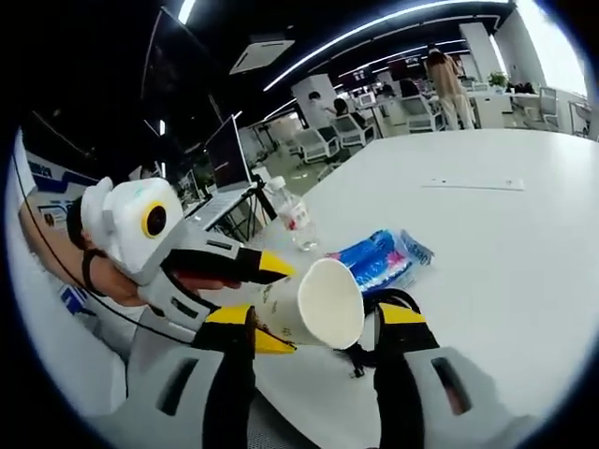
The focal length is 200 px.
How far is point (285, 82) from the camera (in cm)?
494.6
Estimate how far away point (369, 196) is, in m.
0.539
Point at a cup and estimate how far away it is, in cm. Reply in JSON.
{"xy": [314, 308], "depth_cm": 10.4}
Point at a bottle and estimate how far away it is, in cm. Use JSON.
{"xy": [290, 208], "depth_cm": 39.5}
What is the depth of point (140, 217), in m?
0.092
